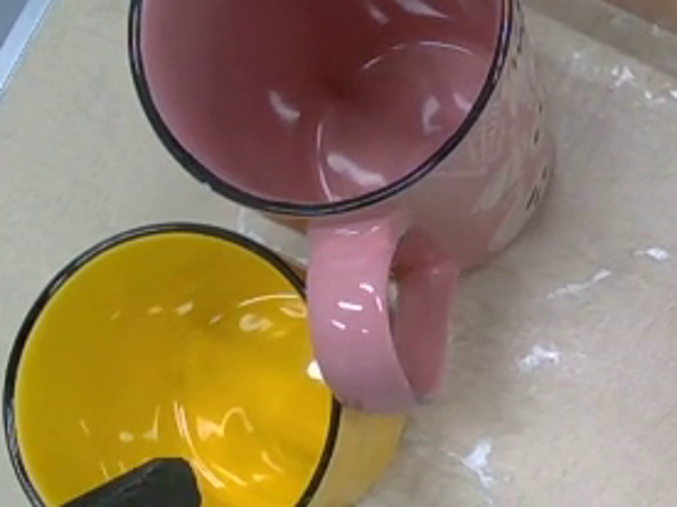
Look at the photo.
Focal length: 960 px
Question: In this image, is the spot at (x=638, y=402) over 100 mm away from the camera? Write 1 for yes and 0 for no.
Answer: 1

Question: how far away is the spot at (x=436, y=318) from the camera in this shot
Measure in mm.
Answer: 263

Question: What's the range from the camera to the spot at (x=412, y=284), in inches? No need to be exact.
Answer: 10

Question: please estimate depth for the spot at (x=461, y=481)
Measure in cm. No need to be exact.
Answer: 31

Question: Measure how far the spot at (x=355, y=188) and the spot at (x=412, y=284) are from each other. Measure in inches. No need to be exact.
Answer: 3

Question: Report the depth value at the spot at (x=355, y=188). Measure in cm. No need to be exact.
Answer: 33

